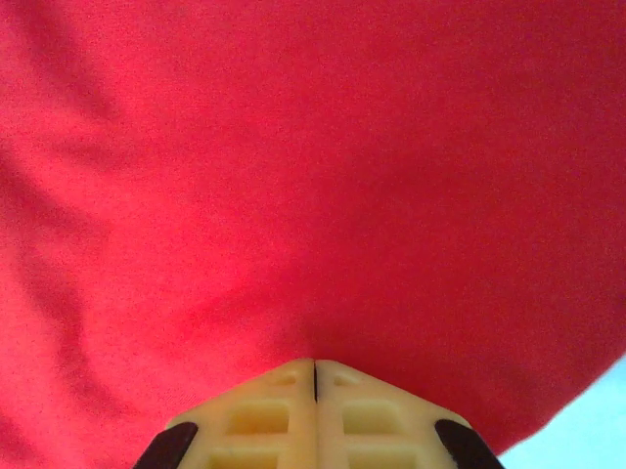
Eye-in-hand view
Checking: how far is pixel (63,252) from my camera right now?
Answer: ~0.102 metres
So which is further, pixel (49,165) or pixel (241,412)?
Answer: pixel (49,165)
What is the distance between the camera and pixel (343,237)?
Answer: ~0.090 metres
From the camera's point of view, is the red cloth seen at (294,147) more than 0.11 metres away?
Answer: nope
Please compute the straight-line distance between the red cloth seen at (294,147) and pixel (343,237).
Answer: ~0.024 metres
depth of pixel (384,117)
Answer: ~0.077 metres
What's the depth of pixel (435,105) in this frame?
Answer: ~0.074 metres
